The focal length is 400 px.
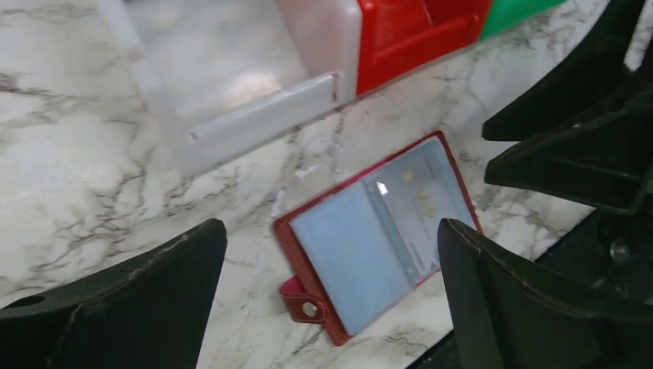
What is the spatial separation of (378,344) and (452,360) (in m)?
0.076

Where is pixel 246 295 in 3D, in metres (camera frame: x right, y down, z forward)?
(-0.053, 0.074, 0.269)

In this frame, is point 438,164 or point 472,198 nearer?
point 438,164

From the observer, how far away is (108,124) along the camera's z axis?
24.2 cm

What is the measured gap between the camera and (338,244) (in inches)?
11.17

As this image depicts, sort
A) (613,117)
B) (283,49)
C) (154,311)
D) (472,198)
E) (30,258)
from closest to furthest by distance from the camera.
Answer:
(154,311)
(613,117)
(30,258)
(283,49)
(472,198)

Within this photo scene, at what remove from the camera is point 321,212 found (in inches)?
11.12

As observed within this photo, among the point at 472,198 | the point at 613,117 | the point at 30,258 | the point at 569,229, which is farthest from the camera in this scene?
the point at 569,229

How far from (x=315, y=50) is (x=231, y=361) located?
210 millimetres

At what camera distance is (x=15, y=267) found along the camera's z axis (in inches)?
8.89

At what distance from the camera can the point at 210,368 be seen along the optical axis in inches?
10.28

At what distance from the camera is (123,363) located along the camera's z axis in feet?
0.274

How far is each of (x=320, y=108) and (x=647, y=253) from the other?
1.349 ft

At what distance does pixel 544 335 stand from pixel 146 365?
85mm

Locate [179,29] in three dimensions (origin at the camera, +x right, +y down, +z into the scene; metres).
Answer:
(-0.092, -0.098, 0.254)

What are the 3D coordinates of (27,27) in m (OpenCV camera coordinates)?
(-0.166, -0.088, 0.228)

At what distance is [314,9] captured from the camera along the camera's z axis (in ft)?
0.761

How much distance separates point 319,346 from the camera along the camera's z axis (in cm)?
28.8

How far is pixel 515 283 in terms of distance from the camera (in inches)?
3.30

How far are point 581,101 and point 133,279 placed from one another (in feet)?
0.874

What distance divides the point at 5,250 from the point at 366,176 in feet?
0.717

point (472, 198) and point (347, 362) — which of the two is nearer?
point (347, 362)
